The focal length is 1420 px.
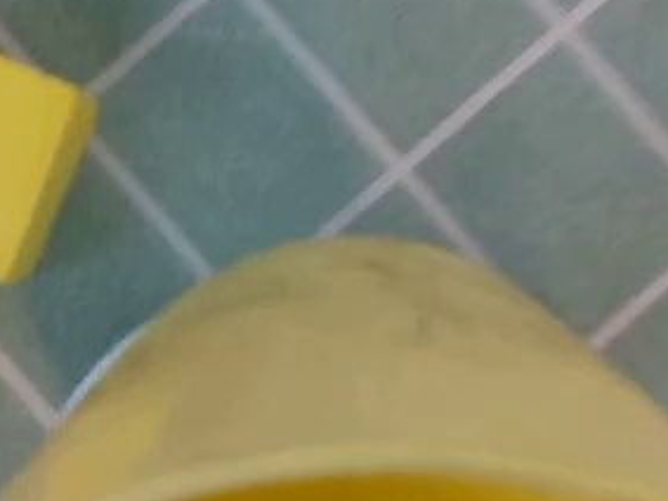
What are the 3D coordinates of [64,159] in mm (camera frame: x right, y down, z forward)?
(-44, -15, 232)

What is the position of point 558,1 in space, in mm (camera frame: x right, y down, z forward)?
(39, -43, 256)

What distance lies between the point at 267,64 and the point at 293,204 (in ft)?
0.082

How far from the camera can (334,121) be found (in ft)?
0.831

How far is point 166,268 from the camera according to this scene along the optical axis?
252mm

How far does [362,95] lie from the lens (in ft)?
0.832

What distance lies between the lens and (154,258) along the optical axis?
0.825 feet

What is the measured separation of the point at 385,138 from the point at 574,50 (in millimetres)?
36

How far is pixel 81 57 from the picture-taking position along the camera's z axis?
25.0 cm

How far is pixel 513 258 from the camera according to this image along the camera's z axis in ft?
0.841

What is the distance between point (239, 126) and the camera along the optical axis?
25.2cm

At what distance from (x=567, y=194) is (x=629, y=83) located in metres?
0.022

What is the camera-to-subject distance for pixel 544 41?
0.839 feet

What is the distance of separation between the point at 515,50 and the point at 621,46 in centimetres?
1.8

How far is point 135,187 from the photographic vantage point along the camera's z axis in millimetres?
251

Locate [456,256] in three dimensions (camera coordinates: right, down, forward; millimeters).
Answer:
(22, 1, 256)

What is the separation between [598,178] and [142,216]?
0.080 m
